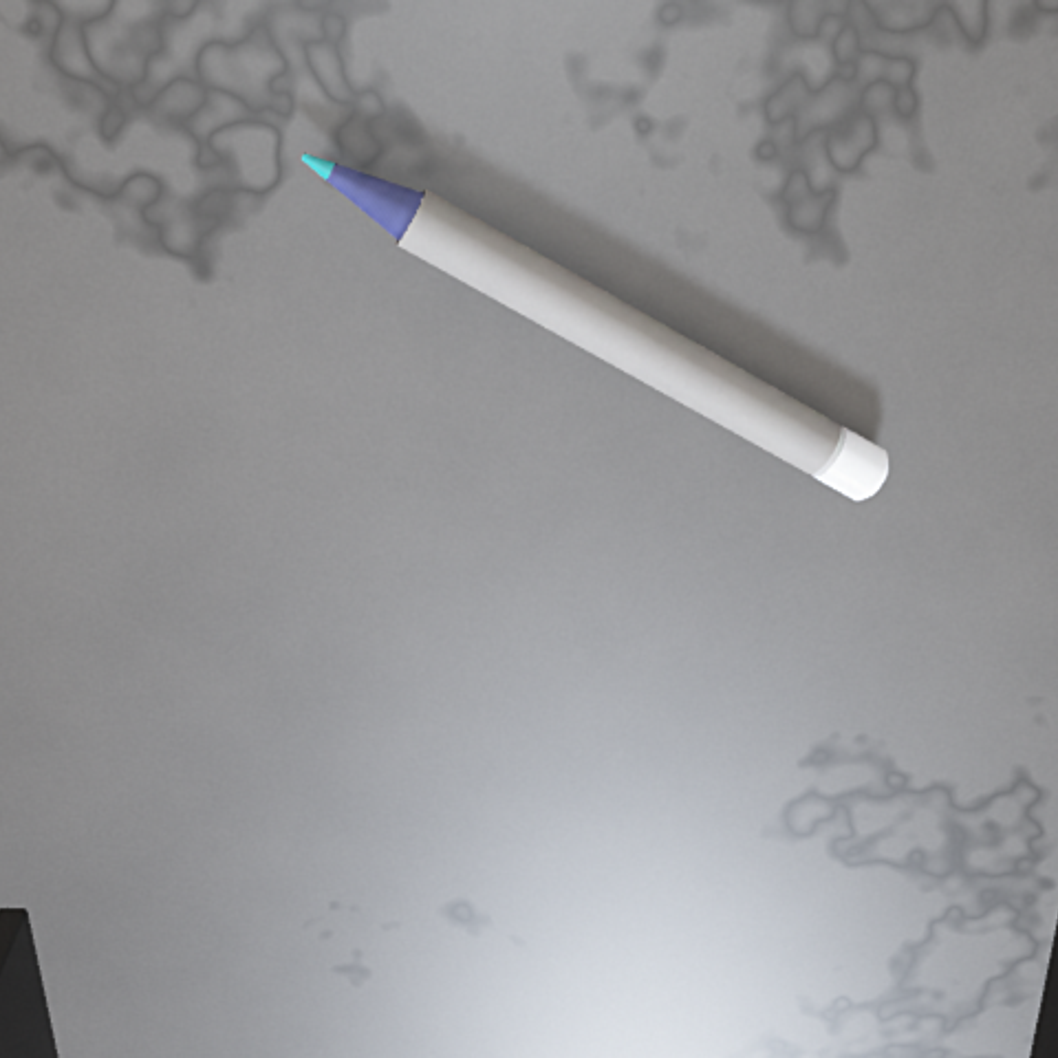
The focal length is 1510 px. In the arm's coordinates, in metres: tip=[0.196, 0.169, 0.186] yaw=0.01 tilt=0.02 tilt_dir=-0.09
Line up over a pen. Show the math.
Pen: at (613, 331)
Where the gripper would land: (515, 363)
Offset right in the image ≈ 0.014 m
Offset up in the image ≈ 0.008 m
Image right, in the arm's axes = (cos(yaw), sin(yaw)) = (cos(0.01), sin(0.01)) = (1.000, 0.010)
Image up, in the arm's axes = (-sin(yaw), cos(yaw)) = (-0.010, 1.000)
Move = offset right · image right + offset up · image up = 0.014 · (1.000, 0.010) + 0.008 · (-0.010, 1.000) = (0.014, 0.008) m
New position = tip + move = (0.196, 0.169) + (0.014, 0.008) = (0.210, 0.177) m
Distance to move = √(0.014² + 0.008²) = 0.016 m
Lined up before the move (within 0.02 m)? 0.016 < 0.02, so yes
